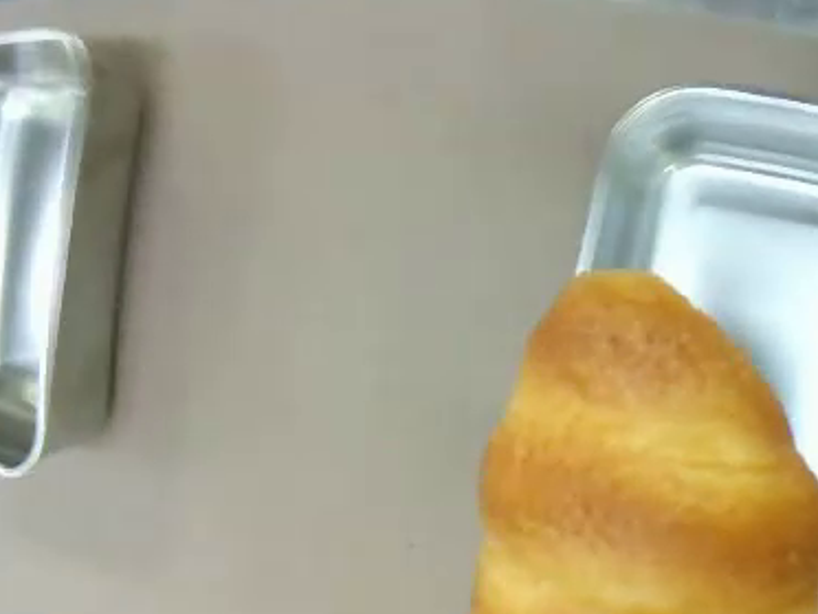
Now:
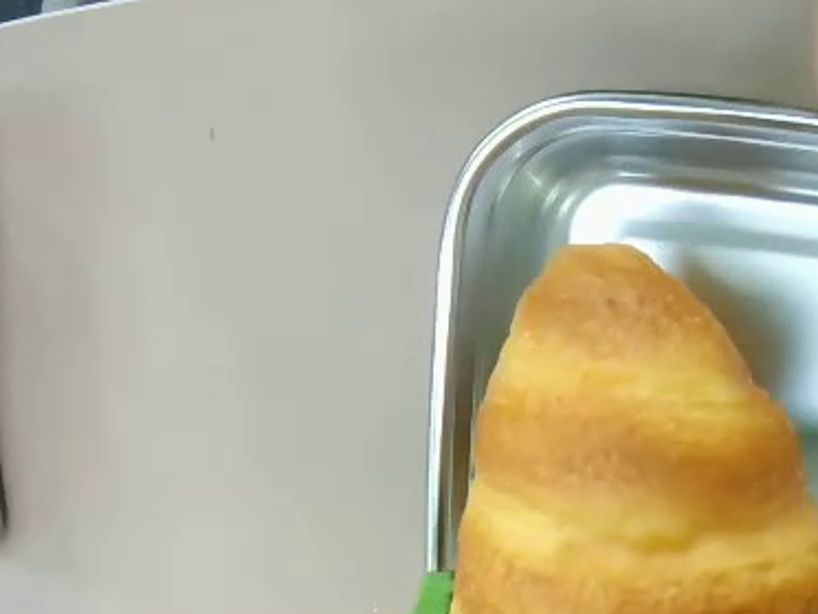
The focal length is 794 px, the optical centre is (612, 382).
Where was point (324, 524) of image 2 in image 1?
[429, 417]
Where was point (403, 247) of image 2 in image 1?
[531, 199]
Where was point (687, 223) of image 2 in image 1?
[748, 200]
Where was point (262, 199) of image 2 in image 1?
[418, 151]
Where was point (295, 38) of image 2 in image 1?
[461, 33]
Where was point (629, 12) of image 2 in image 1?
[719, 47]
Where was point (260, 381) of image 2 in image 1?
[394, 295]
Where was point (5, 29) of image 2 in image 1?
out of view
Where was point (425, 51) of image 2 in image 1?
[564, 57]
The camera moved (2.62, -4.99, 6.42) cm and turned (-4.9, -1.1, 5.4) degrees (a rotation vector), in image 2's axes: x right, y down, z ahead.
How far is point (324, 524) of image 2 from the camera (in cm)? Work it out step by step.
Same point in image 1: (429, 417)
Lens distortion: too large to triangulate
Depth ≈ 23.4 cm
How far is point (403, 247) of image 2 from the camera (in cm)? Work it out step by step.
Same point in image 1: (531, 199)
Lens distortion: small
Corrected for the turn = (531, 199) rotated by (4.9, 1.1, -5.4) degrees = (524, 134)
Shift in x = 524 - 403 = 121 px
Pixels from centre = 524 - 612 = -88 px
Depth = (focal length · move right - pixels from centre · move ahead) / shift = (794 · 2.62 - (-88) · 6.42) / 121 = (2080.28 - (-564.96)) / 121 = 2645.24 / 121 = 21.9 cm
